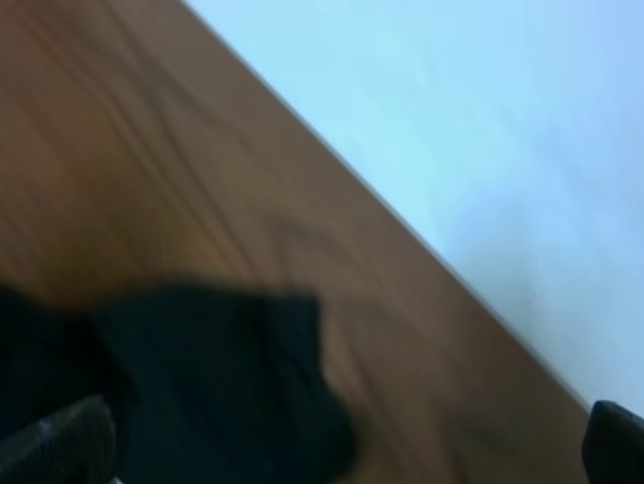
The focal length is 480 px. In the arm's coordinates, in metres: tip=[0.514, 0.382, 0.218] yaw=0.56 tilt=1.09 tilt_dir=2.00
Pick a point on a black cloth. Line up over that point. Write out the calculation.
Black cloth: pixel (196, 354)
Going straight down, the gripper lands: below the image
Error right in the image ~ -0.050 m
Error up in the image ~ 0.103 m
Image right, in the arm's axes = (cos(yaw), sin(yaw)) = (cos(0.56), sin(0.56)) = (0.847, 0.531)
Image up, in the arm's axes = (-sin(yaw), cos(yaw)) = (-0.531, 0.847)
Move = error right * image right + error up * image up = -0.050 * (0.847, 0.531) + 0.103 * (-0.531, 0.847) = (-0.097, 0.061) m
Target = tip + move = (0.514, 0.382) + (-0.097, 0.061) = (0.417, 0.443) m
Length of the move = sqrt((-0.097)**2 + 0.061**2) = 0.115 m
Lined up before moving (within 0.02 m)? 0.115 >= 0.02, so no
